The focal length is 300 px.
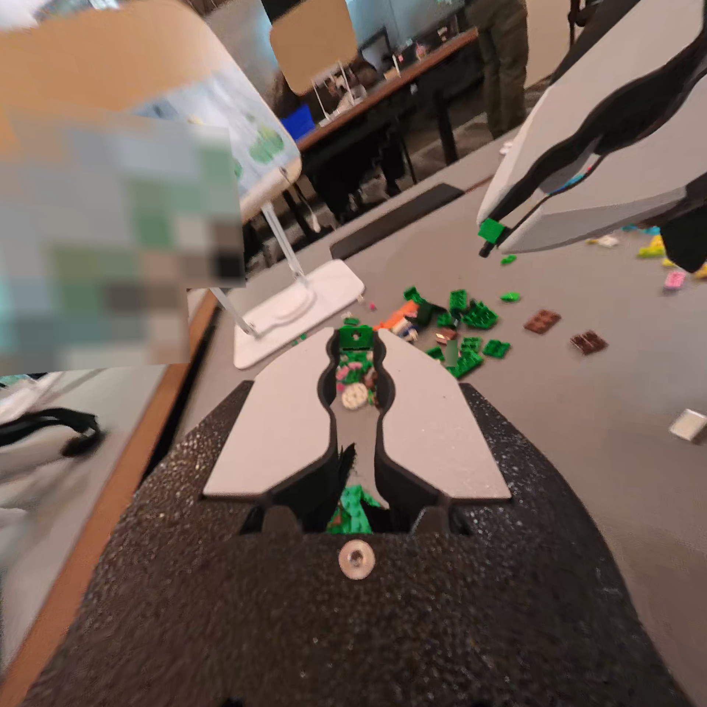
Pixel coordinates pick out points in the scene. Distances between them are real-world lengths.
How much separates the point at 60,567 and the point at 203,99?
19.98 inches

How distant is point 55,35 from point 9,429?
41.0 cm

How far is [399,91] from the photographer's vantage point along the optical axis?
142.4 centimetres

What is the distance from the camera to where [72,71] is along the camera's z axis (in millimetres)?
293

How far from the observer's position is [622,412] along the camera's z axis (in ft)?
0.60

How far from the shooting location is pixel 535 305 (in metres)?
0.27

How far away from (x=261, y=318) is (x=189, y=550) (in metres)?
0.48

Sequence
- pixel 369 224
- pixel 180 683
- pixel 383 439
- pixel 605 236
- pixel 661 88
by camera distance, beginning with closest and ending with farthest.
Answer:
pixel 180 683, pixel 383 439, pixel 661 88, pixel 605 236, pixel 369 224

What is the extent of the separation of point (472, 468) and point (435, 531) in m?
0.02

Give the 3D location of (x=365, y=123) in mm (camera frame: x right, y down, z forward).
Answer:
(60, -1110, 1434)

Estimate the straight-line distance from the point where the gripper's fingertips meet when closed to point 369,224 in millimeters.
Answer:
526

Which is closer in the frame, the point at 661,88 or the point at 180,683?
the point at 180,683

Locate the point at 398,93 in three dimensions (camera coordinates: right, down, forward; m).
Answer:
(0.218, -1.257, 1.436)

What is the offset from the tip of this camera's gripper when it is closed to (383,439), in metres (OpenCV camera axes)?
(0.007, 0.031, -0.068)

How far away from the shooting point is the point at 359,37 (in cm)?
287.0

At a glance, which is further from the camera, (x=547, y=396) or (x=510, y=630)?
(x=547, y=396)

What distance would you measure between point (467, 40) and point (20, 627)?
205.3 cm

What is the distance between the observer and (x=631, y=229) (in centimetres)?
28.1

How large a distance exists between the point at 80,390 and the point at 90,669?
0.70 meters

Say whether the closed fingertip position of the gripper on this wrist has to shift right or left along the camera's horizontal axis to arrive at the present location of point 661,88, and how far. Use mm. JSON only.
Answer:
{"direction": "right", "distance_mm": 110}

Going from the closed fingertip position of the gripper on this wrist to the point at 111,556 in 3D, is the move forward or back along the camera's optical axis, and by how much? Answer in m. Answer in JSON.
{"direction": "back", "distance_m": 0.091}

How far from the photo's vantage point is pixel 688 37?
0.10m

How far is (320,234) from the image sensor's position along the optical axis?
2117 millimetres

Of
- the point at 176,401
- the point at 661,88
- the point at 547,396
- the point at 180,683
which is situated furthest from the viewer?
the point at 176,401

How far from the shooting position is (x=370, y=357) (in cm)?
31.7

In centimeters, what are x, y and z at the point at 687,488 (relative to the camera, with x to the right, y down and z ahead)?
(16.7, 6.8, 14.8)

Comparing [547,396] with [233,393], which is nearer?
[233,393]
